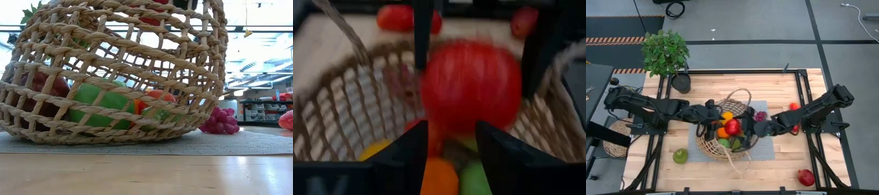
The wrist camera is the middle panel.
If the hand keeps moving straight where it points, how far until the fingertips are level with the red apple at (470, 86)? around 1.8 centimetres
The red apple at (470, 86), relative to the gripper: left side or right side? right
